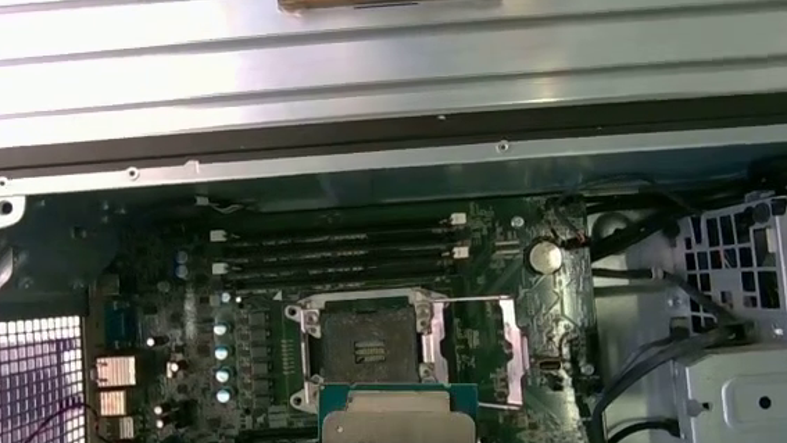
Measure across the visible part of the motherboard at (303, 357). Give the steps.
Physical size ~ 30.1 cm
Endpoints: (95, 364), (595, 348)
Apparent size = sqrt((595 - 95)**2 + (364 - 348)**2) = 500 px
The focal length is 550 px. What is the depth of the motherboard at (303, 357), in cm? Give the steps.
Distance = focal length * physical size / apparent size = 550 * 30.1 / 500 = 33.1 cm
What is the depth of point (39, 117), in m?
0.383
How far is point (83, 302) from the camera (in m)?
0.315
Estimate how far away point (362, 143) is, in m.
0.202
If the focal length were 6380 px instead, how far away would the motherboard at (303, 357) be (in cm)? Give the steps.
Distance = focal length * physical size / apparent size = 6380 * 30.1 / 500 = 384.1 cm
